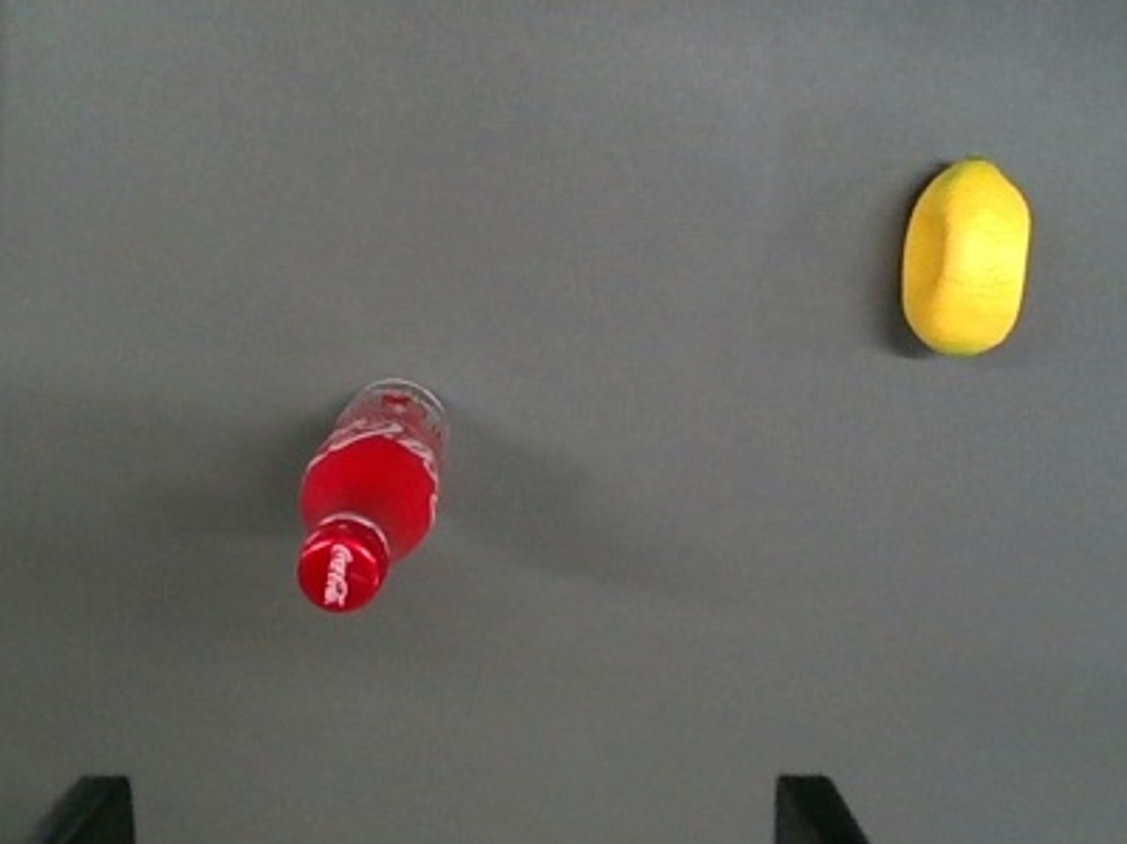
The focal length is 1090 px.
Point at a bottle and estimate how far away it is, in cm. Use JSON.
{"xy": [374, 472], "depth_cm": 39.3}
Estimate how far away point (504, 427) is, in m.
0.527
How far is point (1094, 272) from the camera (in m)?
0.512
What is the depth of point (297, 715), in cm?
56.3
